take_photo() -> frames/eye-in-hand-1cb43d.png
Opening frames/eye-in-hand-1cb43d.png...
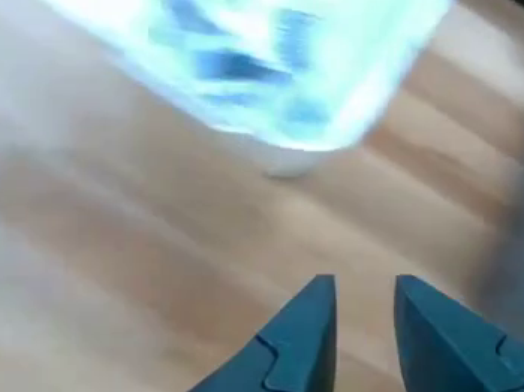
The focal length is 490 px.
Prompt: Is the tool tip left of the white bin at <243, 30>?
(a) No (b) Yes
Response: a

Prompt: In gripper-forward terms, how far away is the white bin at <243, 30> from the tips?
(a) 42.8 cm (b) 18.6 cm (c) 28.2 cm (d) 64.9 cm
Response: b

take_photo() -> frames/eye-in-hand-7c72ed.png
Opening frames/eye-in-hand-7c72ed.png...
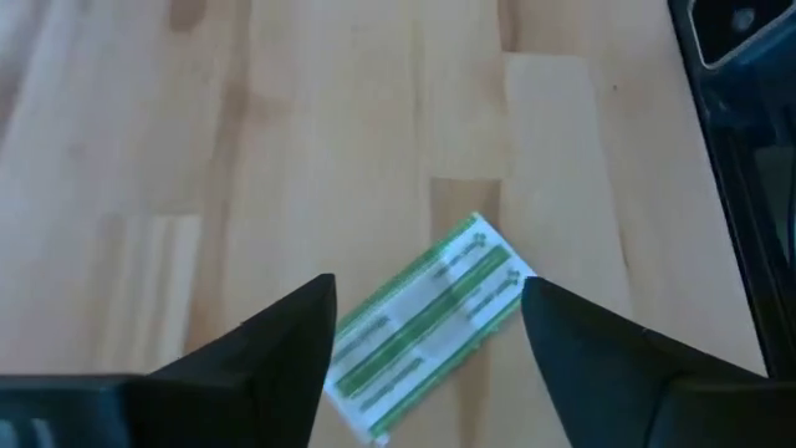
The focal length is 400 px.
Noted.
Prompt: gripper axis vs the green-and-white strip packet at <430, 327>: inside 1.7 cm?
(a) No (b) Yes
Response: a

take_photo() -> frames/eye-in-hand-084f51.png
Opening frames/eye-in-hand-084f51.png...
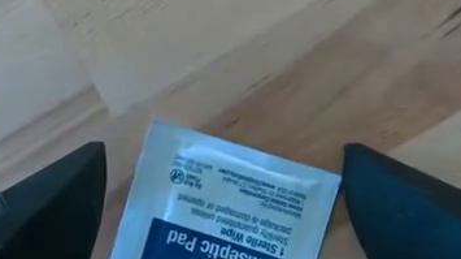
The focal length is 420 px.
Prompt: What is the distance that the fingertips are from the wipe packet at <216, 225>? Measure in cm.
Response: 1.8 cm

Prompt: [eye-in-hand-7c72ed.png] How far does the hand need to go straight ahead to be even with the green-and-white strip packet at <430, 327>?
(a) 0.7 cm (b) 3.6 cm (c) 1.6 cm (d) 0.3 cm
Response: b

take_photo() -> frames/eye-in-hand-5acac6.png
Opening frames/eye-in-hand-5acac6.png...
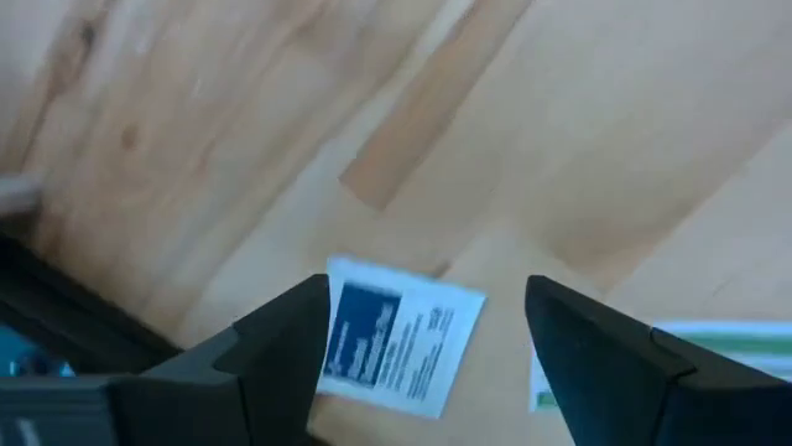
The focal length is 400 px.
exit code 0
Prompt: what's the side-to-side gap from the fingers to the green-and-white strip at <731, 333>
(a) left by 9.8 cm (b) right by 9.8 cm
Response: b

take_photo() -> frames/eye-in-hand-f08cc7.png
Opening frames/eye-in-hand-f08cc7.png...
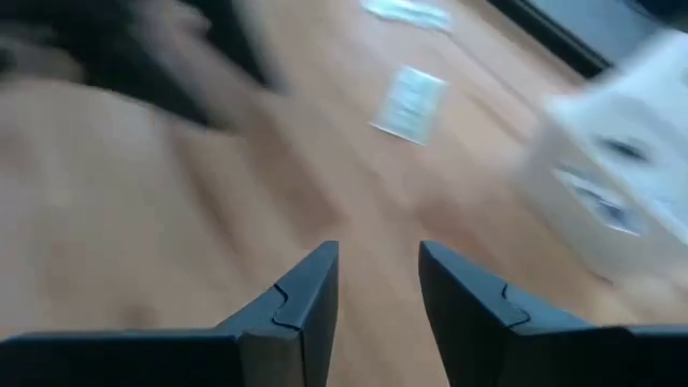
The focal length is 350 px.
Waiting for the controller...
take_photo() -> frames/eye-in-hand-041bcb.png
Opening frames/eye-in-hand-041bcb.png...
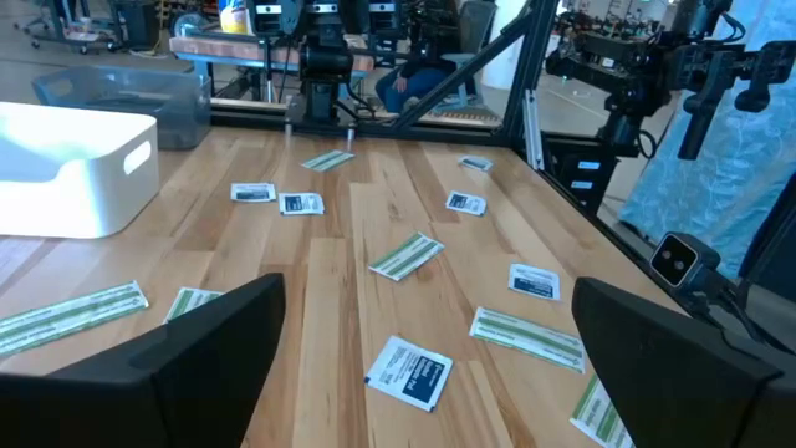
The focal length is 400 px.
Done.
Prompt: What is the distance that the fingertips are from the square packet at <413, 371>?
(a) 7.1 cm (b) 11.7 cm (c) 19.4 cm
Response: c

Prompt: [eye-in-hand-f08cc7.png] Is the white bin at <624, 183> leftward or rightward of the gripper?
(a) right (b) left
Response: a

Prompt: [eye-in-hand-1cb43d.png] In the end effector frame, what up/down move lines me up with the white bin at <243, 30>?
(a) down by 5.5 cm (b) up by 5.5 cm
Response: b

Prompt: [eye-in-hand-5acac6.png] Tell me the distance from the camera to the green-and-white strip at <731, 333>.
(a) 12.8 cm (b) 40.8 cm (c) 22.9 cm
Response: a

